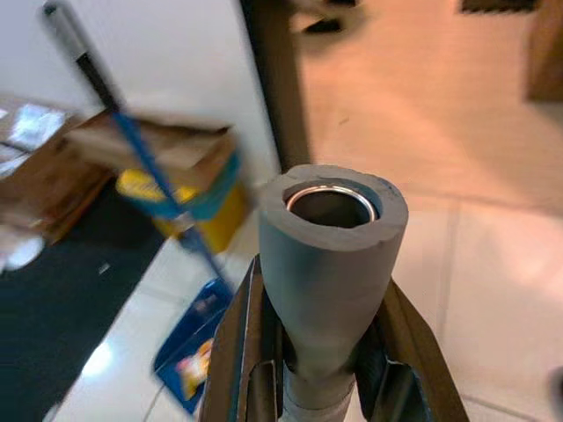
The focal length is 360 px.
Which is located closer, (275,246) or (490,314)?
(275,246)

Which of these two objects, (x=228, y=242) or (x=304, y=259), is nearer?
(x=304, y=259)

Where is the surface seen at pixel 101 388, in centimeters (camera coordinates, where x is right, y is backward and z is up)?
(-44.7, -88.0, -45.5)

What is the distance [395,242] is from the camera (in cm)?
6.2

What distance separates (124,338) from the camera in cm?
94.4

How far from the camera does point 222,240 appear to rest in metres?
1.04

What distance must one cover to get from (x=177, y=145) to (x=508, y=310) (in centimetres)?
88.3

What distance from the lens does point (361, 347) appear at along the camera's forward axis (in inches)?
3.01

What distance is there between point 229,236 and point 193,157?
0.33 m

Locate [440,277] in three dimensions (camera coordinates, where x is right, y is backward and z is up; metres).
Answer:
(0.408, -0.912, -0.185)

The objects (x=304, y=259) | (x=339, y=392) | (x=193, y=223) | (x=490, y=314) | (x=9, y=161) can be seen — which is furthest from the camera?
(x=9, y=161)

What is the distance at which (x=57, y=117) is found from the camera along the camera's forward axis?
111.0cm

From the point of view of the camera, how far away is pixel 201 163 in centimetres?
80.6

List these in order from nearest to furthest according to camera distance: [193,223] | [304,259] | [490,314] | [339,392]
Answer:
[304,259] → [339,392] → [193,223] → [490,314]

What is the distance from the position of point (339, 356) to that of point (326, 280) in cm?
2.4

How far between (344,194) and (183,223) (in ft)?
1.65

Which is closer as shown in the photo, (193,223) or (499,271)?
(193,223)

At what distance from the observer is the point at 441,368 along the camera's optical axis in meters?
0.07

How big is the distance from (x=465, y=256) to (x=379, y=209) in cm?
99.3

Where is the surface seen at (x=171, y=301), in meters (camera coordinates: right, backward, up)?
(-0.307, -0.988, -0.266)

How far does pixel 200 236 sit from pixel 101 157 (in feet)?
1.71

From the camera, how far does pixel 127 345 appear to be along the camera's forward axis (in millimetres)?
933

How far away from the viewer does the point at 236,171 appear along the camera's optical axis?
37.37 inches
